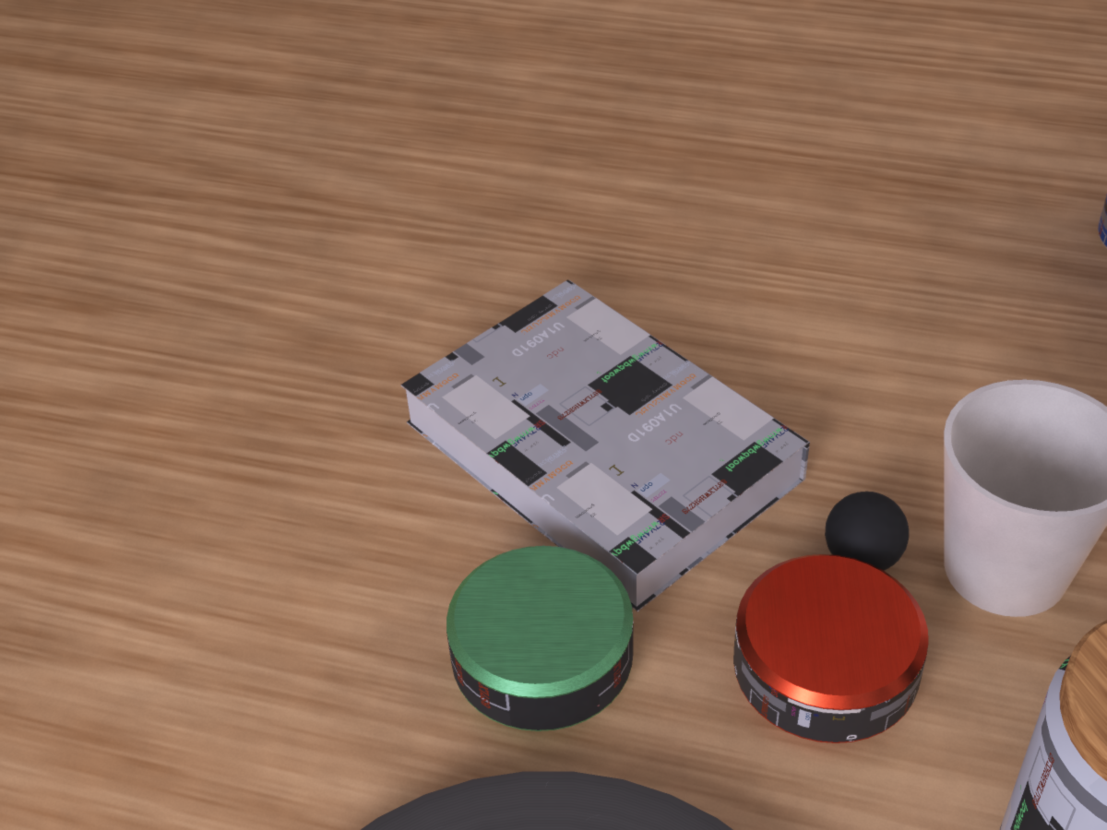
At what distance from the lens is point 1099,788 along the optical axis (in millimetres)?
496

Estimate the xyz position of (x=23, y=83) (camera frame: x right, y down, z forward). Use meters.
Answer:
(-0.380, -0.238, 1.064)

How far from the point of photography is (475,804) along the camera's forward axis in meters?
0.624

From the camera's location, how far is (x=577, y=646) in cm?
65.7

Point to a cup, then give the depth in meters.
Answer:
[1029, 468], 0.715 meters

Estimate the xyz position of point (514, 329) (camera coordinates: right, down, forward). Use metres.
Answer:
(-0.022, -0.047, 0.814)

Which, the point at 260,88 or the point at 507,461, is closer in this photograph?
the point at 507,461

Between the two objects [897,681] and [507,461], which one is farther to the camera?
[507,461]

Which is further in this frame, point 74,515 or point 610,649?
point 74,515

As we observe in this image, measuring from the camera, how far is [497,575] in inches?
27.05

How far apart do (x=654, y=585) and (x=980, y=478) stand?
0.166 m

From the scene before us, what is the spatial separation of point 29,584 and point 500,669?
25.6 centimetres

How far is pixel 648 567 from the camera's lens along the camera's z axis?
0.700 metres

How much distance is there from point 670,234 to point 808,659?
0.346 m

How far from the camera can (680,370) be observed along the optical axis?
787 mm

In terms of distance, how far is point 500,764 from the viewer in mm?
657

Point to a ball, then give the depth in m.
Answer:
[867, 529], 0.696 m

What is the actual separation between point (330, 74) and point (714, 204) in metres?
0.308

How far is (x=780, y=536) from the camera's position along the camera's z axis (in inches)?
29.22
